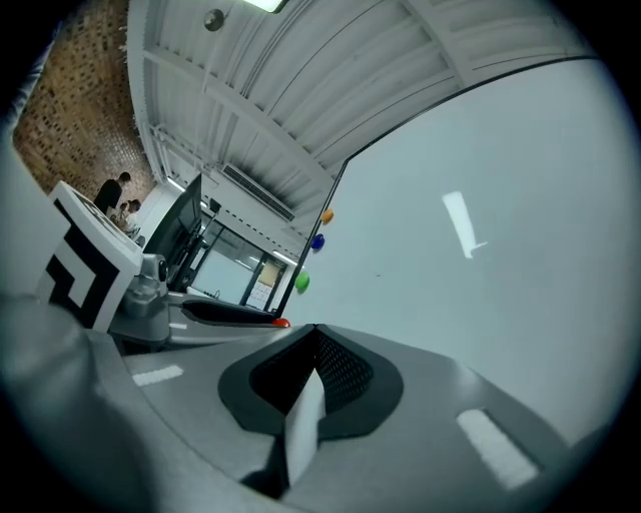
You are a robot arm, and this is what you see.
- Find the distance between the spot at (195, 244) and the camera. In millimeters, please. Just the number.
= 1010
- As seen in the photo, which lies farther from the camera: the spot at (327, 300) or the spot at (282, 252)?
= spot at (282, 252)
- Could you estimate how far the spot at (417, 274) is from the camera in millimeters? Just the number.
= 101
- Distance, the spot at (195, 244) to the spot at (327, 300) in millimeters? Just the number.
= 1292
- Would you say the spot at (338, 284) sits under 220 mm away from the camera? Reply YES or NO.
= YES
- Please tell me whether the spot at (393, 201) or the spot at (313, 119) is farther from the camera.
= spot at (313, 119)
